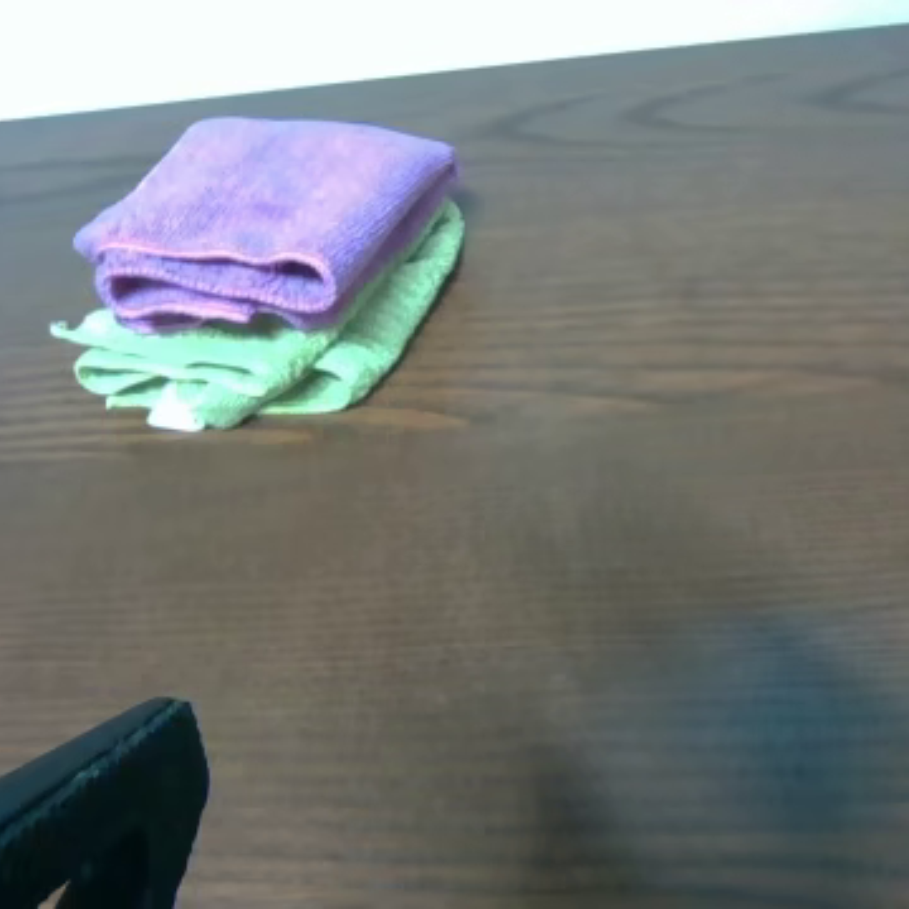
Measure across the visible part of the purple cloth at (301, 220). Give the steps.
Real size ≈ 13.1 cm
Edge pixels: (84, 227), (429, 216)
Size in the image = √((429 - 84)² + (227 - 216)²) = 345 px
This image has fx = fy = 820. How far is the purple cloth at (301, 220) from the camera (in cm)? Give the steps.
Depth = focal length · real size / size in the image = 820 · 13.1 / 345 = 31.1 cm
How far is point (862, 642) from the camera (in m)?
0.240
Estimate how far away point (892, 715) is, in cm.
22.4
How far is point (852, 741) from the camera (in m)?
0.221
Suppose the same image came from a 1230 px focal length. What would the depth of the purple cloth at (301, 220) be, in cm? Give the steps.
Depth = focal length · real size / size in the image = 1230 · 13.1 / 345 = 46.7 cm
